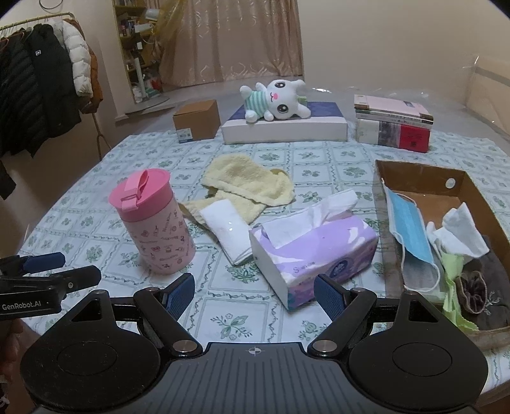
Question: If an outpainting tool extended the scene outward past the tissue pack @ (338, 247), away from the pink bottle @ (144, 200), which border would grow, right or left?
Answer: right

Question: After a left-right flip of the picture, where would the pink bottle @ (144, 200) sit relative to the tissue pack: right or left?
Answer: right

